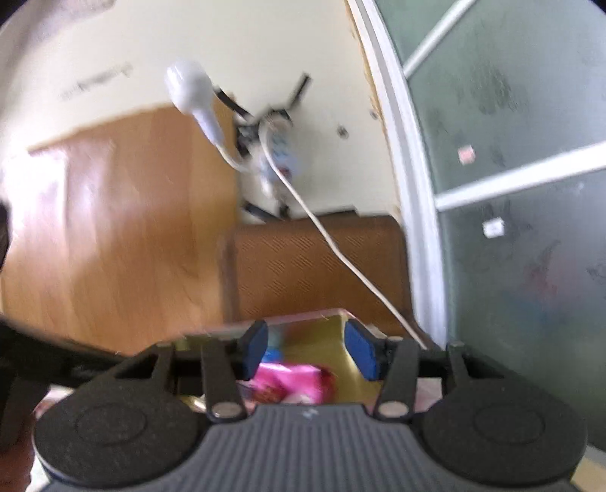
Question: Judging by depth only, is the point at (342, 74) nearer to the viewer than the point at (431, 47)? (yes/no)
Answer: no

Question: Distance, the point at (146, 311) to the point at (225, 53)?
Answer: 0.620 meters

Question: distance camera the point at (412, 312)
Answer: 0.568 meters

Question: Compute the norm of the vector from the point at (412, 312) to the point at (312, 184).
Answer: 0.340 meters

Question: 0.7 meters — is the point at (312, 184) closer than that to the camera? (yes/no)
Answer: yes

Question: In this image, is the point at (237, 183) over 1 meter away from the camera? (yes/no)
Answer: no

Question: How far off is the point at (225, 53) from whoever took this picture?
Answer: 0.526 meters

